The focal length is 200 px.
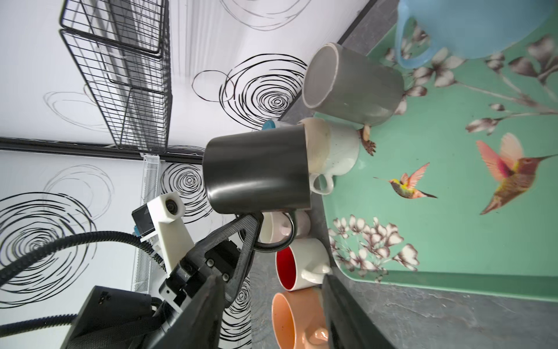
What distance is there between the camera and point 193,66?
1.577ft

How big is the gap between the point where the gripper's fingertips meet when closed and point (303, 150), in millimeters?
108

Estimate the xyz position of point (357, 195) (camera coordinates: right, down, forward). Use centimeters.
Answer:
(14.1, 3.4, 32.3)

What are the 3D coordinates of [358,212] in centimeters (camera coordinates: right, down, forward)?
(14.0, 5.9, 32.0)

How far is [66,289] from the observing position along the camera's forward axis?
614mm

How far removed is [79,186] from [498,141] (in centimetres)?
105.1

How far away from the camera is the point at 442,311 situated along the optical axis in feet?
0.707

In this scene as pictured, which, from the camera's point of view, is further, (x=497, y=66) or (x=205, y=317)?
(x=497, y=66)

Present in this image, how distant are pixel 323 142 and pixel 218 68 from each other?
0.353m

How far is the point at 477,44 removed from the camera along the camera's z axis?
0.592ft

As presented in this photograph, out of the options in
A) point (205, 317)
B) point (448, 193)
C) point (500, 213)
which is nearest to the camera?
point (205, 317)

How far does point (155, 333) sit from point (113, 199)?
704mm

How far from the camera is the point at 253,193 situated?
181mm

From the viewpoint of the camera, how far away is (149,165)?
0.754 m

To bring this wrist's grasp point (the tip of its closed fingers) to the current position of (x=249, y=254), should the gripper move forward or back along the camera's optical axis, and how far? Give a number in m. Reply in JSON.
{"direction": "forward", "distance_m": 0.113}

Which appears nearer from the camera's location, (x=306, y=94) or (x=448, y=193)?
(x=448, y=193)

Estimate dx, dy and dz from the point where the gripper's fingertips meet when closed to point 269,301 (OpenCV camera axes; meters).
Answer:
(-0.010, 0.326, 0.517)

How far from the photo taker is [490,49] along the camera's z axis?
185 mm

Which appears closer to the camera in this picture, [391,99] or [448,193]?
[448,193]

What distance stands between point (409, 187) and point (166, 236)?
29.9 cm

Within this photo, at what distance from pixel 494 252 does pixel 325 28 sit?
1.397ft

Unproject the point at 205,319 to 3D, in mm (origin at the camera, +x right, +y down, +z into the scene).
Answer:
(-24, 49, 70)

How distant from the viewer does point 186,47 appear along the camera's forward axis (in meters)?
0.432

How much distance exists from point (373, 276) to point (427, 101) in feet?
0.750

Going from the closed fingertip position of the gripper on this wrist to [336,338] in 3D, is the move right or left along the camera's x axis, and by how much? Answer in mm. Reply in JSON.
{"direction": "right", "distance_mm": 26}

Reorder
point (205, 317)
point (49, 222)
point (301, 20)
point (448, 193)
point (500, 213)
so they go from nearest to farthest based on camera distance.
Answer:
point (205, 317)
point (500, 213)
point (448, 193)
point (301, 20)
point (49, 222)

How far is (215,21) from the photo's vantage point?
38.4cm
